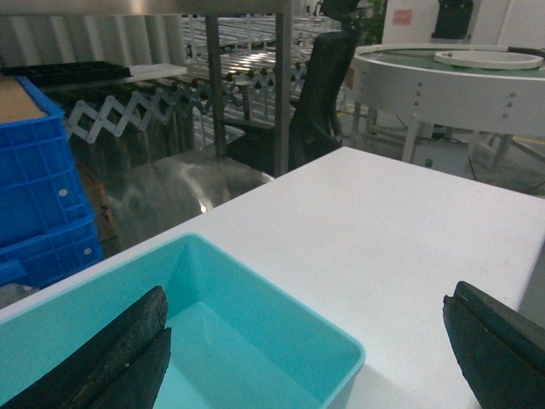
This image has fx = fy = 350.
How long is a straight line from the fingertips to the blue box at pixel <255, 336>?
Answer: 293 millimeters
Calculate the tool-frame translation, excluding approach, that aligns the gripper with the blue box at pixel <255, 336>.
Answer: 34 millimeters to the left, then 231 millimeters down
